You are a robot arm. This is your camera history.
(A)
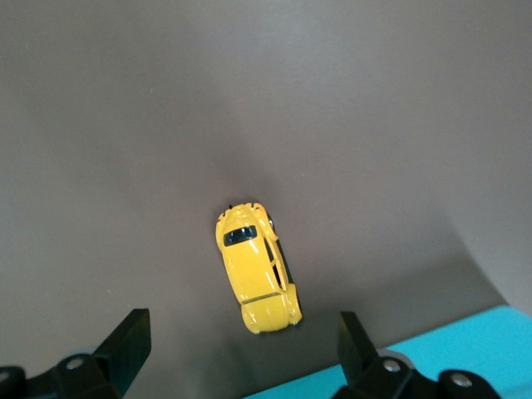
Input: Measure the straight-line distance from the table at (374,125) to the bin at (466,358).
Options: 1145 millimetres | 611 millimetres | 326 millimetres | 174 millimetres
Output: 174 millimetres
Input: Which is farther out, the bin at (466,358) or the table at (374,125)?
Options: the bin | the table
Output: the table
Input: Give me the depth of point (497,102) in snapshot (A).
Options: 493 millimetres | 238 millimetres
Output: 238 millimetres
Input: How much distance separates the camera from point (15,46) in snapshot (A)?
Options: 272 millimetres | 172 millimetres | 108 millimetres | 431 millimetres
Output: 272 millimetres
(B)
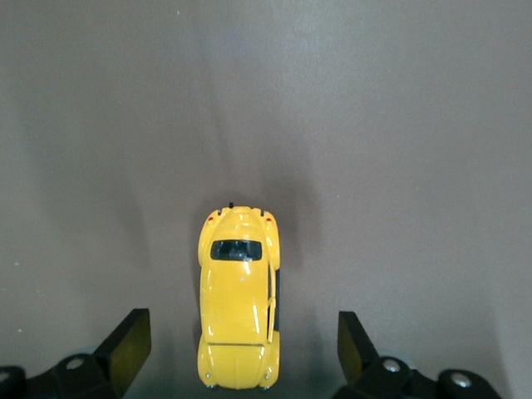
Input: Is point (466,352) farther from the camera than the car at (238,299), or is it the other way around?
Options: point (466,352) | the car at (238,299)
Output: point (466,352)
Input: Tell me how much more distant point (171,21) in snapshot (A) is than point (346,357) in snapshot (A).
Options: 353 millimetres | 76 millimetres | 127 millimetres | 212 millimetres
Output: 127 millimetres
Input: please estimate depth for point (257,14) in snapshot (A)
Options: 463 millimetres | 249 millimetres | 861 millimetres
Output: 249 millimetres
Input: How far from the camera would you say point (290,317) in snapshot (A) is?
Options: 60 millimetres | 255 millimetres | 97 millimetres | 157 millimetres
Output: 255 millimetres
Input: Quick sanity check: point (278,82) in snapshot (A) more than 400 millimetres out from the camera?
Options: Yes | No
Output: No
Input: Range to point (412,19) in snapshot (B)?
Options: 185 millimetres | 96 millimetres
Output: 185 millimetres
